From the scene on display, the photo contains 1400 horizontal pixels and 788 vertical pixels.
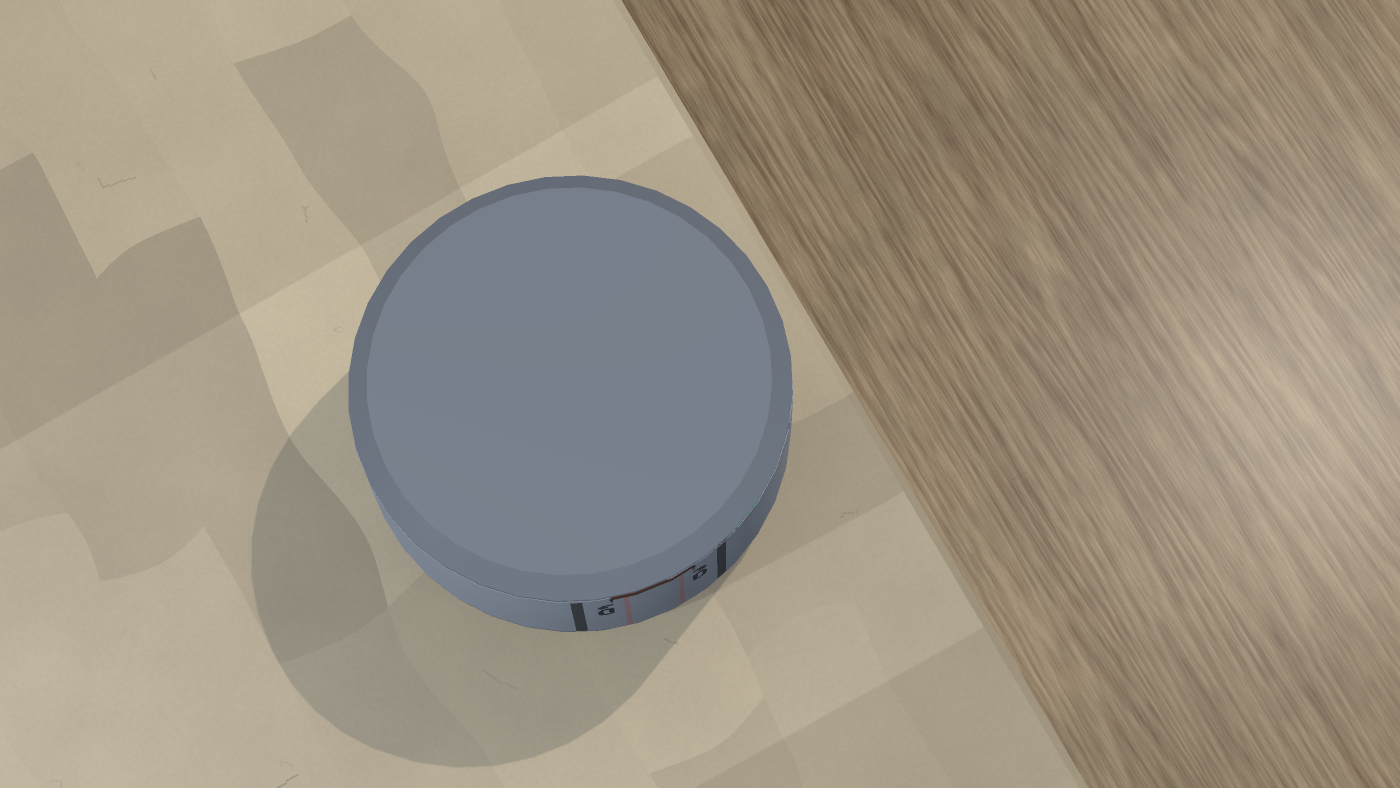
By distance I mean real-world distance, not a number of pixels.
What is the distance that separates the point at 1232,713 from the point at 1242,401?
0.154 metres

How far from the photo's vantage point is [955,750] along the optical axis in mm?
592

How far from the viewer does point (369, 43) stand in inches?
25.07

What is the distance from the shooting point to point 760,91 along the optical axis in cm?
153.2

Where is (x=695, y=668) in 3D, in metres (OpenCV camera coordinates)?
(-0.001, 0.054, 0.597)

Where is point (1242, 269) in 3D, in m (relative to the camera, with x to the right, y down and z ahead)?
(0.267, -0.061, 1.502)

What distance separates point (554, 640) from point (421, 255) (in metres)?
0.080

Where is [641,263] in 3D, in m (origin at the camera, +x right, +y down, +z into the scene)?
(-0.011, -0.025, 0.585)

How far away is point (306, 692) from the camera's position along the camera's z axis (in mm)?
597

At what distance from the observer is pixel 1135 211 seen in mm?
1511

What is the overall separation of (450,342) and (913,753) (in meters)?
0.120

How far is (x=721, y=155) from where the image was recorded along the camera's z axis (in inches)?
59.95

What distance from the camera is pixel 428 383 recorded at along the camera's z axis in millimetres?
578

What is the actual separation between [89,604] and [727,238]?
14.5 centimetres

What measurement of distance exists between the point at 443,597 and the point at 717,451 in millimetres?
68

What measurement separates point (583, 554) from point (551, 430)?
0.025 meters

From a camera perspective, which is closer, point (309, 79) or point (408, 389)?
point (408, 389)

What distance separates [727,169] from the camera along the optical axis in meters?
1.520

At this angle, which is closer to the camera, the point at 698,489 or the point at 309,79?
the point at 698,489

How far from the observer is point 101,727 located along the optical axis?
0.595 metres
